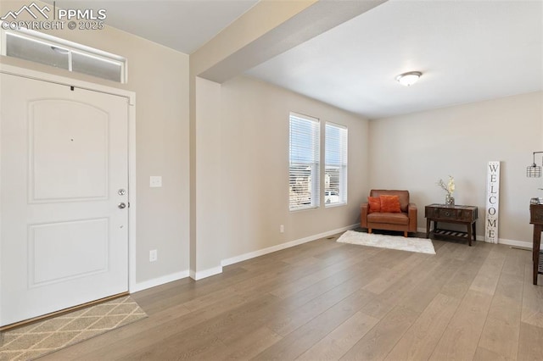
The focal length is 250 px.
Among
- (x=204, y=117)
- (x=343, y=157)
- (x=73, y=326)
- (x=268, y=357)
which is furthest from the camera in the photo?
(x=343, y=157)

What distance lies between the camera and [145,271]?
272cm

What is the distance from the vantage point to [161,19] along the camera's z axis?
2350 millimetres

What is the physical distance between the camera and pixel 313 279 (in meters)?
2.96

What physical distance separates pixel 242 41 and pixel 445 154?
4.91 m

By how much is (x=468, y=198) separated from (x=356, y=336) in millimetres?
4546

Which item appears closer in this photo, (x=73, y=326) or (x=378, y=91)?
(x=73, y=326)

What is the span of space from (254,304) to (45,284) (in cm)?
185

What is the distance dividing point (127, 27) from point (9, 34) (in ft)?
2.97

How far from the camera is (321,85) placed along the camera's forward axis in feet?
13.0

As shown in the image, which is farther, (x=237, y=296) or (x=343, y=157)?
(x=343, y=157)

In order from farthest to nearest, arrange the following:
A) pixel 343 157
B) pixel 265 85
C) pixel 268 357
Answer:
pixel 343 157 → pixel 265 85 → pixel 268 357

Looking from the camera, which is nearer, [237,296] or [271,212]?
[237,296]

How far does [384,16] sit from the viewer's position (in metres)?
2.27

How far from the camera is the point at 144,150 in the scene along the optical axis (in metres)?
2.70

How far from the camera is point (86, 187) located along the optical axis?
2365 mm

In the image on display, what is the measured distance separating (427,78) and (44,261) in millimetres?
5070

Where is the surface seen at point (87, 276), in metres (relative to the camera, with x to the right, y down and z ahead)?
(-1.77, 0.93, 2.38)

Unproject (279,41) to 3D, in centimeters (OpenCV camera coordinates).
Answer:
(7, -121, 215)

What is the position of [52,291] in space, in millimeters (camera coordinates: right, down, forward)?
(-1954, 994, 2201)

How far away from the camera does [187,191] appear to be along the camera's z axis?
10.0 ft

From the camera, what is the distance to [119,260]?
2561 mm

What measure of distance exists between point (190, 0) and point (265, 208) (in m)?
2.77
